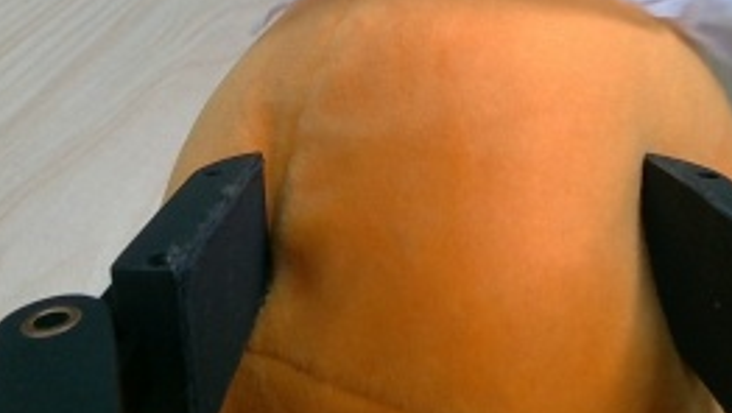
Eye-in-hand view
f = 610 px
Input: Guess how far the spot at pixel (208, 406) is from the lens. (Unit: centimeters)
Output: Roughly 7.2 cm.
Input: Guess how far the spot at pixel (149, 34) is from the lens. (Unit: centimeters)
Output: Roughly 22.9 cm.
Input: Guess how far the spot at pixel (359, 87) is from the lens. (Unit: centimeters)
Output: Roughly 8.6 cm.
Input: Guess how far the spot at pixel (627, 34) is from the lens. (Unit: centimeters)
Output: Roughly 10.0 cm.
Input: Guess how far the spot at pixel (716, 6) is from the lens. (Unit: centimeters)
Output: Roughly 10.7 cm.
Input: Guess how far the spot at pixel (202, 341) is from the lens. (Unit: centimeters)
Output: Roughly 7.0 cm.
